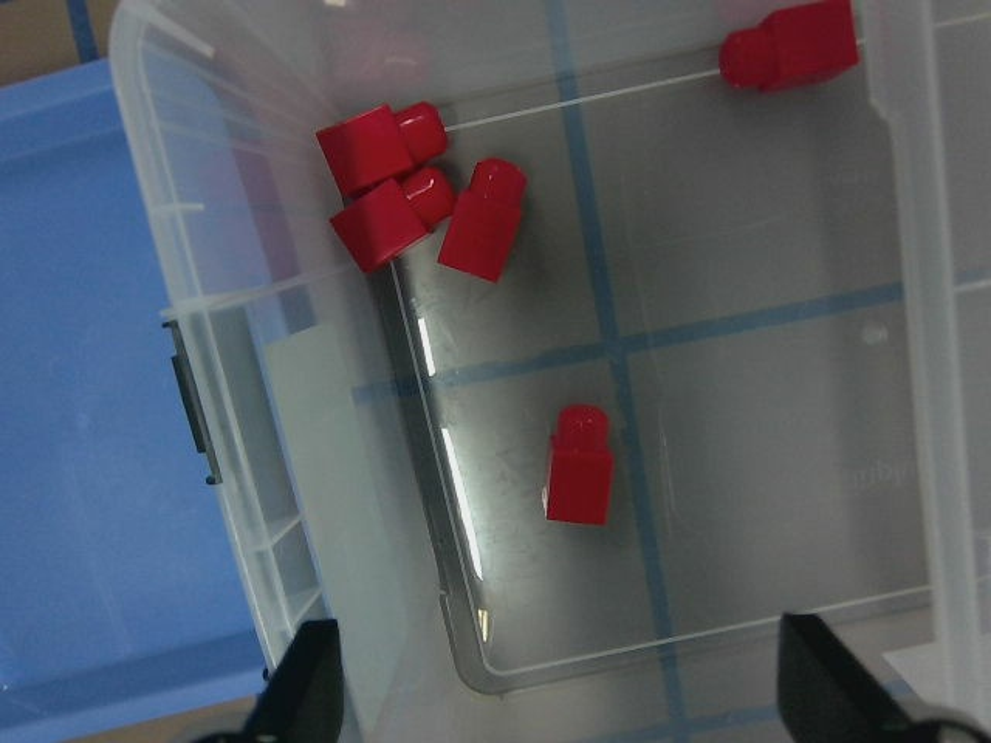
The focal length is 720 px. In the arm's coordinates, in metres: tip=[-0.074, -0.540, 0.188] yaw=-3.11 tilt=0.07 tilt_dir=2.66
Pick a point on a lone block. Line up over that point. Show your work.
Lone block: pixel (582, 463)
Spot straight below the gripper: (498, 418)
Offset right in the image ≈ 0.040 m
Offset up in the image ≈ -0.017 m
Image right, in the arm's axes = (cos(yaw), sin(yaw)) = (cos(-3.11), sin(-3.11)) = (-1.000, -0.032)
Image up, in the arm's axes = (-sin(yaw), cos(yaw)) = (0.032, -1.000)
Move = offset right × image right + offset up × image up = 0.040 × (-1.000, -0.032) + (-0.017) × (0.032, -1.000) = (-0.041, 0.016) m
Goal = tip + move = (-0.074, -0.540) + (-0.041, 0.016) = (-0.115, -0.524) m
Length of the move = √((-0.041)² + 0.016²) = 0.044 m
Lined up already (within 0.02 m)? 0.044 ≥ 0.02, so no
